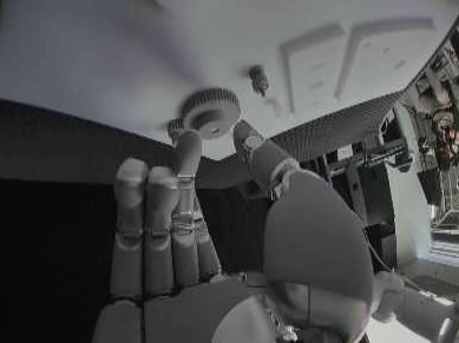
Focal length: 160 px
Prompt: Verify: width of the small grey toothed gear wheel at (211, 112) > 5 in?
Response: No.

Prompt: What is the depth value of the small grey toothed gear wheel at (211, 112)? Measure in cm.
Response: 13.8 cm.

